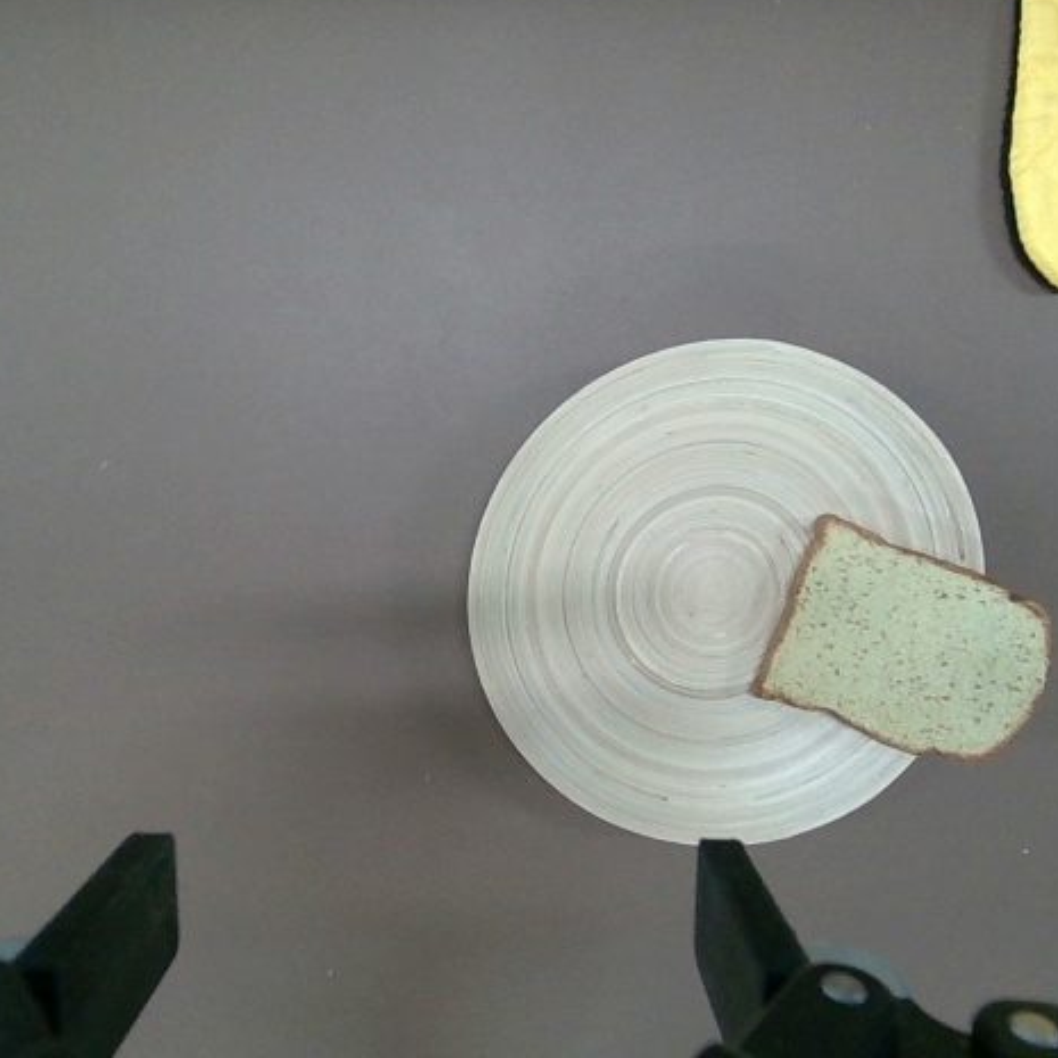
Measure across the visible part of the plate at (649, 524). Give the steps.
True size ~ 29.9 cm
Edge pixels: (627, 827), (804, 348)
Apparent size = sqrt((804 - 627)**2 + (827 - 348)**2) = 511 px
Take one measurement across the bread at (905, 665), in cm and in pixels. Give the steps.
True size ~ 10.8 cm
Edge pixels: (877, 738), (946, 562)
Apparent size = sqrt((946 - 877)**2 + (738 - 562)**2) = 189 px
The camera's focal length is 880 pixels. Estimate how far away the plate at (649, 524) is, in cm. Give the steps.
Distance = focal length * true size / apparent size = 880 * 29.9 / 511 = 51.5 cm
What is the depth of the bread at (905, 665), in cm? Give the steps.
Distance = focal length * true size / apparent size = 880 * 10.8 / 189 = 50.3 cm
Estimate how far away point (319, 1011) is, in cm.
58.1
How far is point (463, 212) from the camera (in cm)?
52.0
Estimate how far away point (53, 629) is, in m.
0.55
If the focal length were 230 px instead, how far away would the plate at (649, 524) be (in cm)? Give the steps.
Distance = focal length * true size / apparent size = 230 * 29.9 / 511 = 13.5 cm
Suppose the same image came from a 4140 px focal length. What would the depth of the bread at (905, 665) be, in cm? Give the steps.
Distance = focal length * true size / apparent size = 4140 * 10.8 / 189 = 236.6 cm
